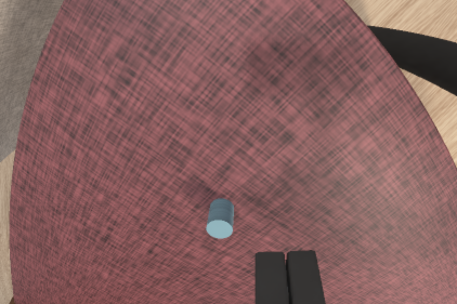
So is the cylinder at (220, 219) left of the fingers, or right of them? Use a full sentence. The side of the gripper that the cylinder at (220, 219) is on is the left.
Please say whether point (74, 299) lies to the right of the robot's hand. No
how far point (446, 62) from gripper fingers
Use a full sentence. From the end effector fingertips to point (446, 62) it is 41.3 cm.
Which side of the fingers is point (26, 126) on, and how far over? Use a full sentence. Relative to the jaws, the side-to-side position of point (26, 126) is 21.3 cm left.
Tell me the along-axis distance from the gripper's tips to the cylinder at (220, 219). Use a full sentence. The approach-axis offset between the TCP and the cylinder at (220, 219) is 8.0 cm.
